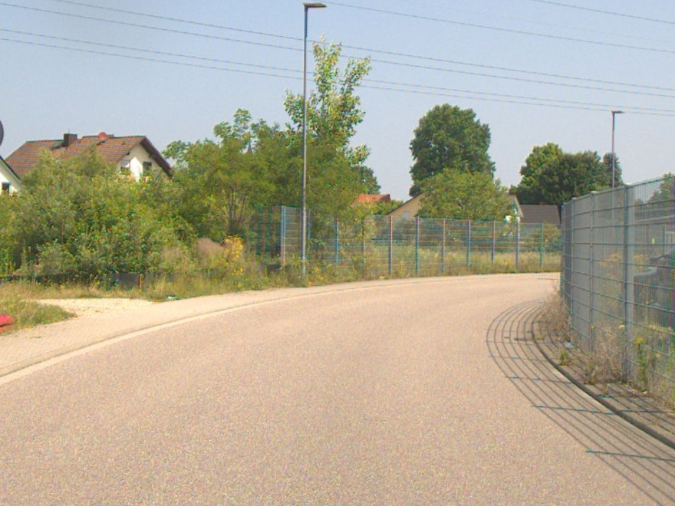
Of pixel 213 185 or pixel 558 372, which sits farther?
pixel 213 185

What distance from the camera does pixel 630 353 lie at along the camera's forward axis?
44.8 ft

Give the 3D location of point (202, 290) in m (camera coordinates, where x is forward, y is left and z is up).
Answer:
(27.98, 3.06, -0.82)

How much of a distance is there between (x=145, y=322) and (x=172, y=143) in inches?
713

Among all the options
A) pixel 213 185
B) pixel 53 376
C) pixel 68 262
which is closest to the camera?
pixel 53 376

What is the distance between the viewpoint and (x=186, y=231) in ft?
117

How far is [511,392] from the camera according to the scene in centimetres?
1233

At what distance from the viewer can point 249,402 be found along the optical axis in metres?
11.0

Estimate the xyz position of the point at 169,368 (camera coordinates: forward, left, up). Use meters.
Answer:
(13.55, 1.84, -1.20)

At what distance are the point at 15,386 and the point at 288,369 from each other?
135 inches

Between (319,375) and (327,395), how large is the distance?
1.68 metres

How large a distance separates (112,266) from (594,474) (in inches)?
817

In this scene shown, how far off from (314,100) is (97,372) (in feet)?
89.5

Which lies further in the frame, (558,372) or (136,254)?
(136,254)

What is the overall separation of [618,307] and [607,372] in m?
1.26

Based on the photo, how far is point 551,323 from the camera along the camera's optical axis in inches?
842

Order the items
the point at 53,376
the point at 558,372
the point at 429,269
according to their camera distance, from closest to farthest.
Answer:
the point at 53,376 < the point at 558,372 < the point at 429,269

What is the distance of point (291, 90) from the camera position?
38.9 m

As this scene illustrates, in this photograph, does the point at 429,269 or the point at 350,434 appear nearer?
the point at 350,434

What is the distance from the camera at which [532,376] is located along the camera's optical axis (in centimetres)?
1387

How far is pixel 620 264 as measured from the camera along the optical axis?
1436cm

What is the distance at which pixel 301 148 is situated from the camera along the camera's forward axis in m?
35.4

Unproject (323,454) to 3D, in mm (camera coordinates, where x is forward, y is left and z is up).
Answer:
(8510, 100, -1313)
